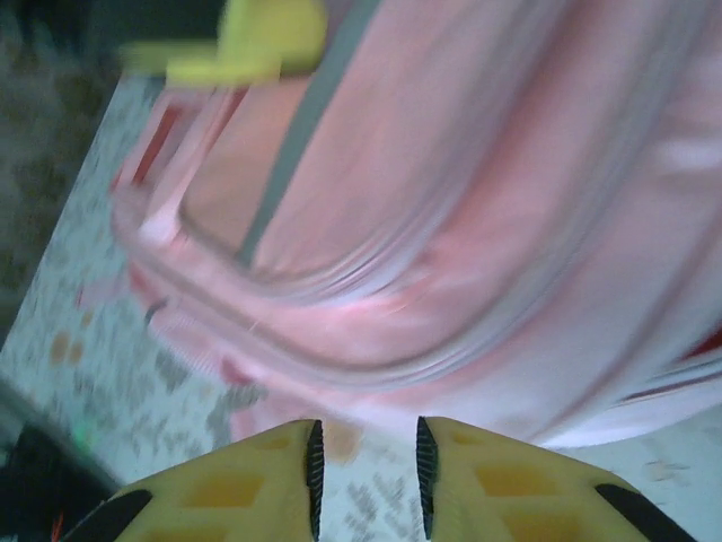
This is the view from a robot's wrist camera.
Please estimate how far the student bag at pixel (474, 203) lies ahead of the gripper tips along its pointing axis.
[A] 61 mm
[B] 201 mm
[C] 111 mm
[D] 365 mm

[A]

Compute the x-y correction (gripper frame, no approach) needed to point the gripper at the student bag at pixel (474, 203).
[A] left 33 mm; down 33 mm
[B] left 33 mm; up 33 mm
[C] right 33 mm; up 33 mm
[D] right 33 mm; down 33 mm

[C]

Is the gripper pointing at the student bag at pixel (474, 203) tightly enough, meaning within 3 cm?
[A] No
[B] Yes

[A]

